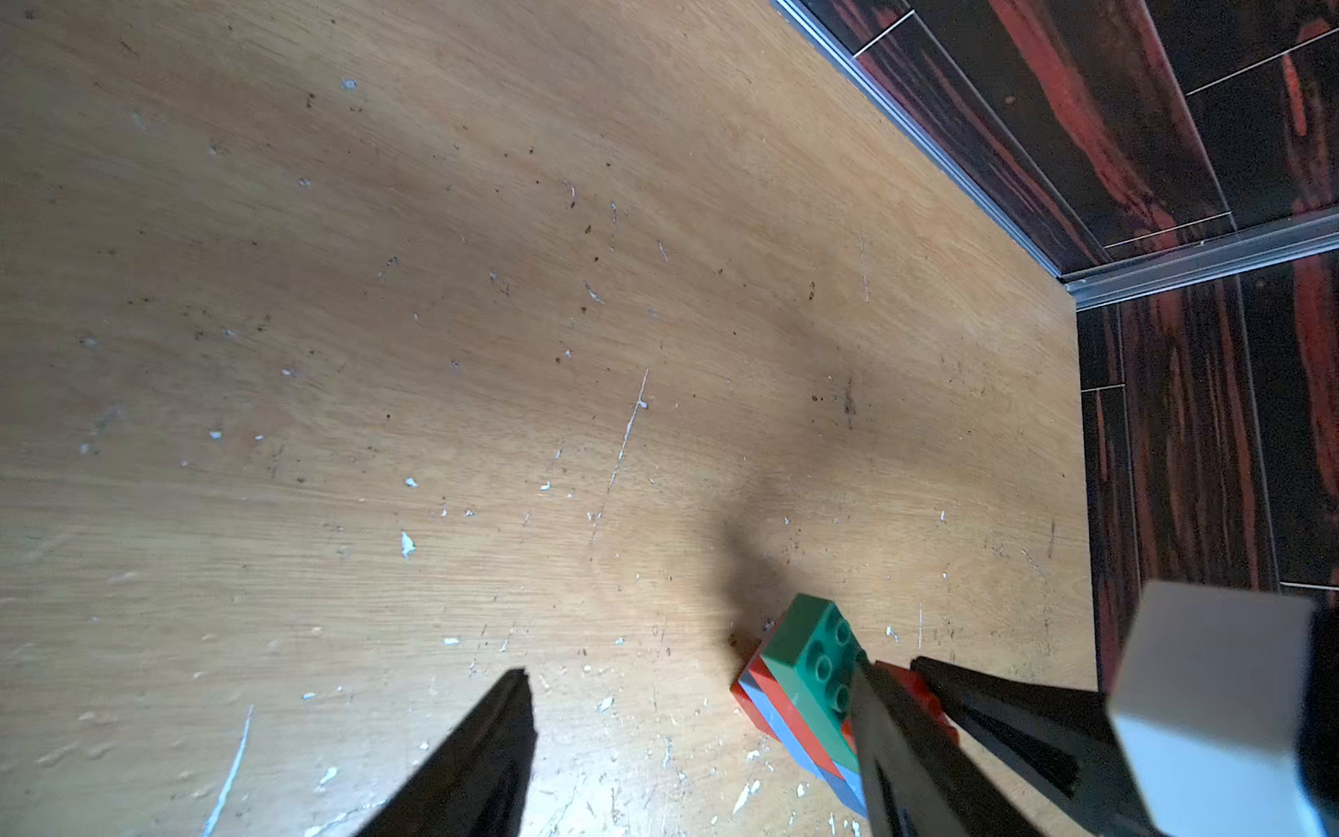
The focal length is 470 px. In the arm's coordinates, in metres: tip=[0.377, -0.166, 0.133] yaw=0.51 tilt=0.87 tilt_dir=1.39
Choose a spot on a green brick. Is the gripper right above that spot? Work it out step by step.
Green brick: pixel (810, 662)
Going straight down, the gripper lands at: (502, 597)
Gap right in the image ≈ 0.092 m
Gap up in the image ≈ -0.022 m
Image right, in the arm's axes = (cos(yaw), sin(yaw)) = (cos(0.51), sin(0.51)) = (0.873, 0.488)
Image up, in the arm's axes = (-sin(yaw), cos(yaw)) = (-0.488, 0.873)
Move = gap right × image right + gap up × image up = 0.092 × (0.873, 0.488) + (-0.022) × (-0.488, 0.873) = (0.091, 0.026) m
Goal = tip + move = (0.377, -0.166) + (0.091, 0.026) = (0.468, -0.140) m
Length of the move = √(0.091² + 0.026²) = 0.095 m
Lined up (within 0.02 m)? 0.095 ≥ 0.02, so no
